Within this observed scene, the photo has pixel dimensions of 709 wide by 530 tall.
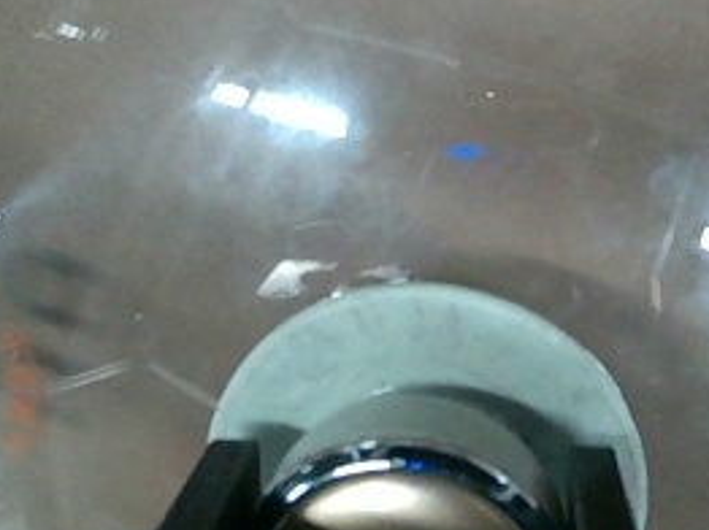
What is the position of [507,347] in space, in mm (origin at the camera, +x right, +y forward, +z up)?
(24, 163, -13)

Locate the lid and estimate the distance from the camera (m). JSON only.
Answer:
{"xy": [469, 160], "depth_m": 0.187}

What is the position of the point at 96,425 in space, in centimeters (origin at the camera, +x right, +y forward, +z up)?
(-5.1, 22.3, -3.2)

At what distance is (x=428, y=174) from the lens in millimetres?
189

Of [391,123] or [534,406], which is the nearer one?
[534,406]

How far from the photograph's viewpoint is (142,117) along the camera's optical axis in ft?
0.650

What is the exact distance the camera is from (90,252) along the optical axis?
21.1 cm

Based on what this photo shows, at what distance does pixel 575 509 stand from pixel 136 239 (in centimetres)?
10.2

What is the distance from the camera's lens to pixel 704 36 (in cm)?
17.3

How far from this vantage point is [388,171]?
19.1cm

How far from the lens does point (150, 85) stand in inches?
7.69

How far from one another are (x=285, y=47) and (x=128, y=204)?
4.5cm

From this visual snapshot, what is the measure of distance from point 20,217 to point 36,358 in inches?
1.15

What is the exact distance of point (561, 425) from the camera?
0.534ft

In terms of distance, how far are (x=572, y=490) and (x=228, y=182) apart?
8.7cm

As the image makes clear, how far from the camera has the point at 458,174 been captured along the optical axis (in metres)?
0.188

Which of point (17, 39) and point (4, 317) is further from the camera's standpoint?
point (4, 317)

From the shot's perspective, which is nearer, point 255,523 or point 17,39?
point 255,523
